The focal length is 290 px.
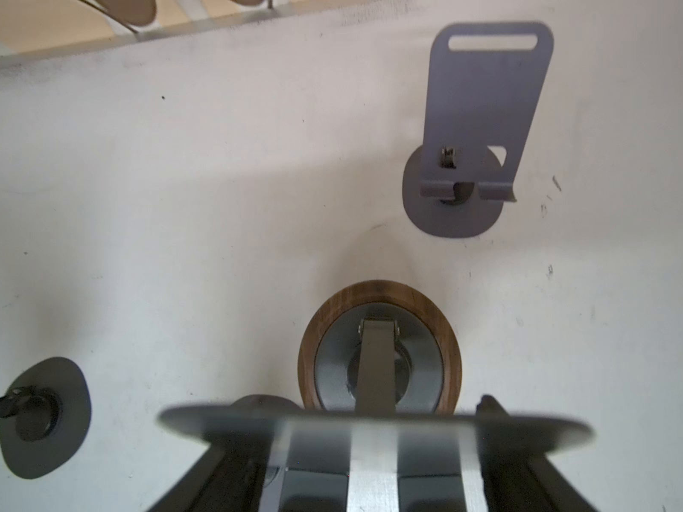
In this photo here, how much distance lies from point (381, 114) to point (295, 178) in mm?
94

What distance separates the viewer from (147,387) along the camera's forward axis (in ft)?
0.83

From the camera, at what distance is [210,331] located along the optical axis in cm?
24.9

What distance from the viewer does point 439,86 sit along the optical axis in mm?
145

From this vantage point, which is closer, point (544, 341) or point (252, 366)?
point (544, 341)

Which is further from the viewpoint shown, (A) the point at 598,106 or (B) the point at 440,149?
(A) the point at 598,106

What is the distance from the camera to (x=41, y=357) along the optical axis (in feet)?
0.90

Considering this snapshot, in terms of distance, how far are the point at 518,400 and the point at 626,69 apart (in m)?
0.27

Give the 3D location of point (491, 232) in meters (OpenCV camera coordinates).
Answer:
(0.120, -0.018, 0.217)

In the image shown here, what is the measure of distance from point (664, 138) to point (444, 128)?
20.4 centimetres

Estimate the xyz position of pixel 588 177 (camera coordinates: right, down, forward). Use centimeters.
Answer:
(19.7, -5.8, 20.9)

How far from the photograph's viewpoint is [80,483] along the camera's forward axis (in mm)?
249

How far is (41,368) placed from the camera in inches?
10.77

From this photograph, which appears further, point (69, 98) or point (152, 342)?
point (69, 98)

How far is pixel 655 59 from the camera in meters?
0.21

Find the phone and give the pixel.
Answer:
[318, 487]

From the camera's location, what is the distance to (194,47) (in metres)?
0.31

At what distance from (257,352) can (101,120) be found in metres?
0.27
